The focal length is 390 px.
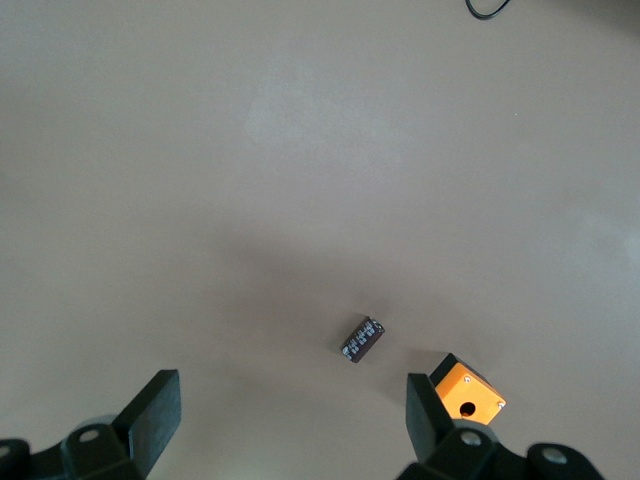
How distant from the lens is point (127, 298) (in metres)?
0.541

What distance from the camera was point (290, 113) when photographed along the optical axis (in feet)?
1.654

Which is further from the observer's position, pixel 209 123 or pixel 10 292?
pixel 10 292

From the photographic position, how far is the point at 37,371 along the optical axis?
55.8 cm

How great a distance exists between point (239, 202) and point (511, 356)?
44.6cm

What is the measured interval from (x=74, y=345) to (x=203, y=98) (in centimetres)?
39.5

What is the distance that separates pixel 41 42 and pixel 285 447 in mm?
646

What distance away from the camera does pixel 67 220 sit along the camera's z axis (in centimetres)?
52.4

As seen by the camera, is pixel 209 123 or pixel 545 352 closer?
pixel 209 123

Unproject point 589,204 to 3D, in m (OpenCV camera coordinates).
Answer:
(0.365, -0.051, 0.524)

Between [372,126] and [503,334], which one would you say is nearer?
[372,126]

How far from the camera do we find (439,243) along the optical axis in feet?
1.746

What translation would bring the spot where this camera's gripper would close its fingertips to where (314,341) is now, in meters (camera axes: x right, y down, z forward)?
(-0.001, 0.083, 0.390)

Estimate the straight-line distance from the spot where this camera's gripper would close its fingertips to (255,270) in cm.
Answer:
38.2

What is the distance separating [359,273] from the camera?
53.8 cm

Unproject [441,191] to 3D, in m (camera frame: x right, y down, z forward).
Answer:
(0.160, -0.068, 0.521)

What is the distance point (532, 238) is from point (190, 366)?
0.517 meters

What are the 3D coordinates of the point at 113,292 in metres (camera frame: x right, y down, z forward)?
(-0.293, 0.072, 0.540)

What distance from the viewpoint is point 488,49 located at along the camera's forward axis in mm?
493

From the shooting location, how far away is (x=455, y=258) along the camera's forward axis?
536 millimetres

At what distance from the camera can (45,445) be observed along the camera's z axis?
57.7 cm

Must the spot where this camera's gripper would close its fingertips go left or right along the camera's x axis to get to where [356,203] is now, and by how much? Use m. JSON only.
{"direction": "right", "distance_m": 0.057}

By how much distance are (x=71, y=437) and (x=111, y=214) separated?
47.8cm

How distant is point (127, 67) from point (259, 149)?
0.648ft

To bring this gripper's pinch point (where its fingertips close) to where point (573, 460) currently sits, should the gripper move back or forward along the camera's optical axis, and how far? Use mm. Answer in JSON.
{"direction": "back", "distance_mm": 70}
